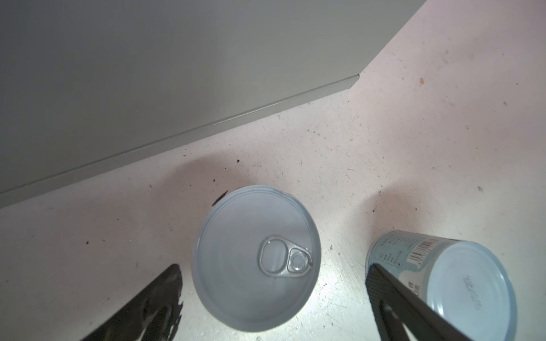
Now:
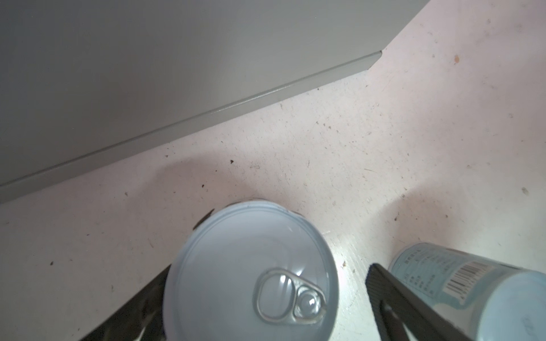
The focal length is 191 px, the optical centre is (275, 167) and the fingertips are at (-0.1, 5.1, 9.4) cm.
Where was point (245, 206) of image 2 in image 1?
[250, 189]
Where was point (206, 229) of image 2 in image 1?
[221, 206]
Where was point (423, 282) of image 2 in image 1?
[393, 257]
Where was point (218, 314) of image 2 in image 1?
[231, 268]
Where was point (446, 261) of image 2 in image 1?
[411, 240]
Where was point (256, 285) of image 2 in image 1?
[259, 247]
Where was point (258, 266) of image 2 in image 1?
[261, 234]
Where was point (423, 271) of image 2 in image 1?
[394, 249]
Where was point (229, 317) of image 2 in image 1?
[239, 270]
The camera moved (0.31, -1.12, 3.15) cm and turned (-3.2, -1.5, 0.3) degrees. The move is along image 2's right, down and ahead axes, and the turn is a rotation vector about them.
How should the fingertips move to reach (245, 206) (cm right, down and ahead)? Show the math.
In image 1: (250, 189)
Lens distortion: small
With the camera's turn undone = (250, 189) rotated by (3.2, 1.5, -0.3) degrees = (255, 178)
Parallax in y = 178 − 206 = -28 px
Pixels from centre = 178 − 167 = 11 px
Depth = (focal length × move down − pixels from centre × move ahead) / parallax = (191 × (-1.12) − 11 × 3.15) / (-28) = (-213.92 − 34.65) / (-28) = -248.57 / (-28) = 8.9 cm
Right of the camera = (x − centre x) × depth / focal length = (245 − 275) × 8.9 / 191 = -1.4 cm
Down from the camera = (y − centre y) × depth / focal length = (206 − 167) × 8.9 / 191 = 1.8 cm
From the fingertips = (right, down, depth) − fingertips = (-1.4, 1.8, 8.9) − (-0.1, 5.1, 9.4) = (-1.3, -3.3, -0.5) cm
Between the fingers? no
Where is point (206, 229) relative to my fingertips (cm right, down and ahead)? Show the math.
In image 1: (221, 206)
Lens distortion: small
With the camera's turn undone = (221, 206) rotated by (3.2, 1.5, -0.3) degrees = (227, 195)
Parallax in y = 195 − 229 = -34 px
Pixels from centre = 195 − 167 = 28 px
Depth = (focal length × move down − pixels from centre × move ahead) / parallax = (191 × (-1.12) − 28 × 3.15) / (-34) = (-213.92 − 88.2) / (-34) = -302.12 / (-34) = 8.9 cm
Right of the camera ≈ -3.2 cm
Down from the camera ≈ 2.7 cm
From the fingertips = (right, down, depth) − fingertips = (-3.2, 2.7, 8.9) − (-0.1, 5.1, 9.4) = (-3.1, -2.4, -0.5) cm
Between the fingers? no
